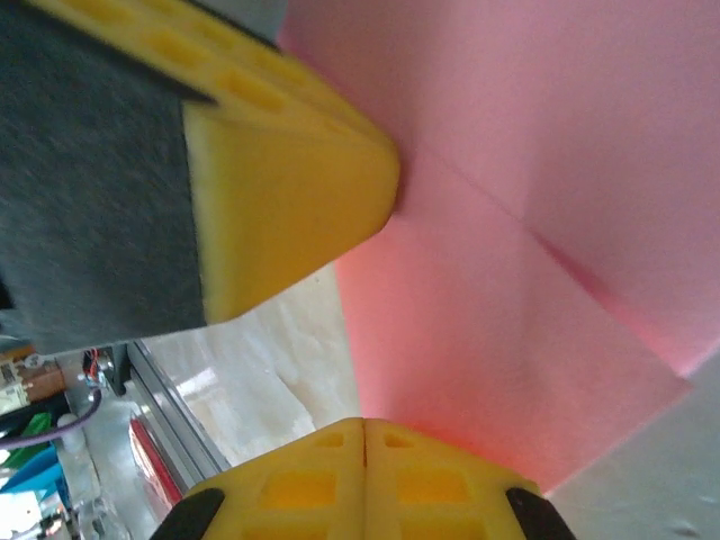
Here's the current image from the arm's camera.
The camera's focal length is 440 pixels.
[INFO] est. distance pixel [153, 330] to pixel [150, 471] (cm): 27
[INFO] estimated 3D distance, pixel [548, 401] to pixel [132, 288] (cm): 7
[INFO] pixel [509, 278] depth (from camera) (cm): 7
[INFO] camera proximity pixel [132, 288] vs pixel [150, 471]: pixel [132, 288]
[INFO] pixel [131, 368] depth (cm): 31
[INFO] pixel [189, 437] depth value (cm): 24
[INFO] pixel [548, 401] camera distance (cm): 7
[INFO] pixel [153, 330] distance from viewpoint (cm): 7
